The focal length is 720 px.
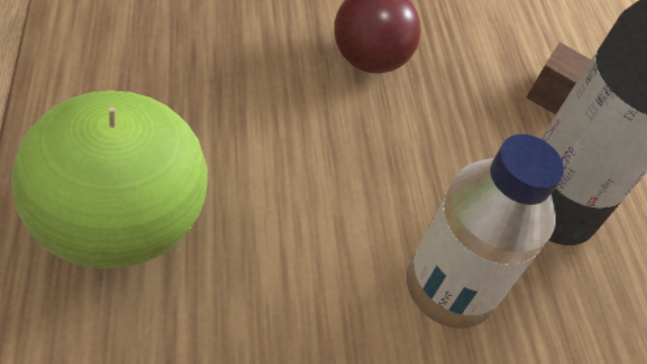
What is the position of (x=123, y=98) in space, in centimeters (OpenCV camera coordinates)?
(-8.7, -3.7, 33.4)

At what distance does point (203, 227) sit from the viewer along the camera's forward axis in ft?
1.270

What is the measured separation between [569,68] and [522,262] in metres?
0.203

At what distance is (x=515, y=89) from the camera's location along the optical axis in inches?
19.79

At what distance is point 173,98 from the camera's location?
436 mm

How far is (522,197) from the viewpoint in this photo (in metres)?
0.305

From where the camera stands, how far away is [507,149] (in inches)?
12.14

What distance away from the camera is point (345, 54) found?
0.460m

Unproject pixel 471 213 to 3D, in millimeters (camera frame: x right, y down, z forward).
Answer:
(66, 14, 320)

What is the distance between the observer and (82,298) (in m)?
0.353

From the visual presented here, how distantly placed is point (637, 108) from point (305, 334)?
196mm

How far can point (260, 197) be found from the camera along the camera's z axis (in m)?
0.405
